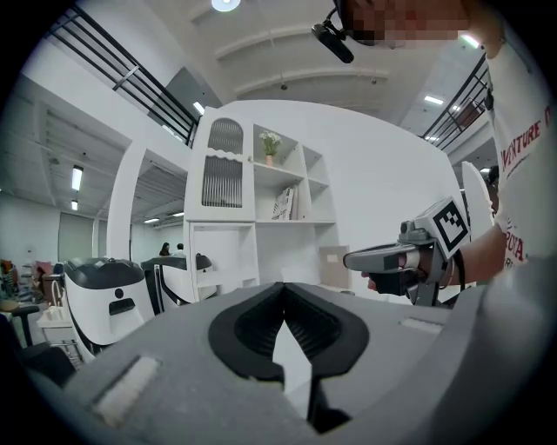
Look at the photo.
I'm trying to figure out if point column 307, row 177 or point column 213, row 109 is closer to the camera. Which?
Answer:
point column 213, row 109
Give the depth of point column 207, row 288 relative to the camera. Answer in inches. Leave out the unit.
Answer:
43.6
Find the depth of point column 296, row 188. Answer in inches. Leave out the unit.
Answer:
36.7
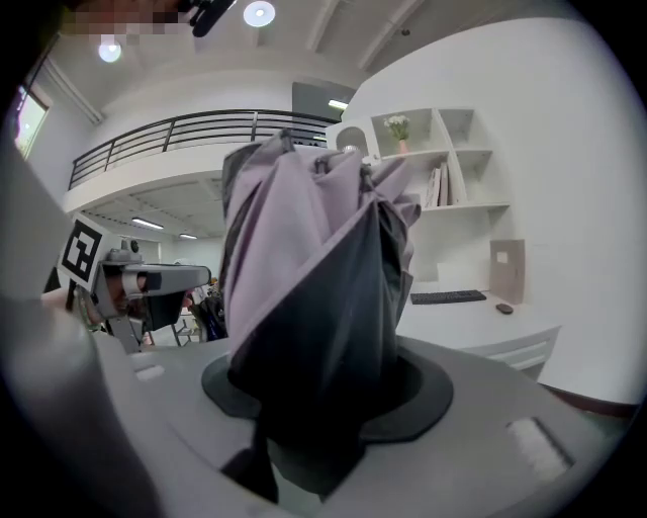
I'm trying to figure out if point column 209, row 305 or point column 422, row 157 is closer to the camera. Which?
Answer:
point column 422, row 157
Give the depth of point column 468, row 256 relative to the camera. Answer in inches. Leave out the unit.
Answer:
32.1
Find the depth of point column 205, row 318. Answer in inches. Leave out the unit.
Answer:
39.1
